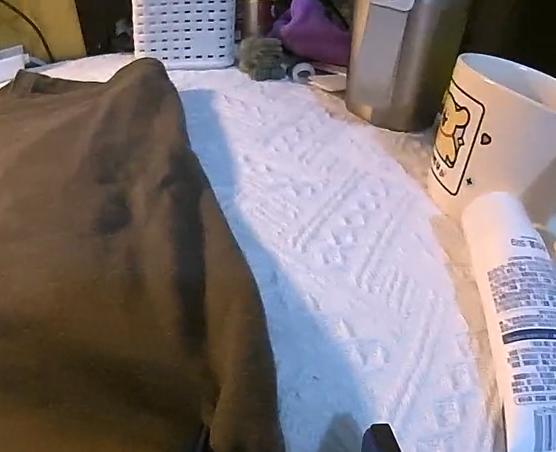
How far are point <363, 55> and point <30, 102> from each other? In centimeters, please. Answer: 25.8 centimeters
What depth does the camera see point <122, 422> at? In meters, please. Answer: 0.118 meters
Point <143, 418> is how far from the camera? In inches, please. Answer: 4.7 inches
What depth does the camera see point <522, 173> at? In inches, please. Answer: 7.4 inches
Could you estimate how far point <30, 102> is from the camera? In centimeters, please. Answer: 32.1 centimeters
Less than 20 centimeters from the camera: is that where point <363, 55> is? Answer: no
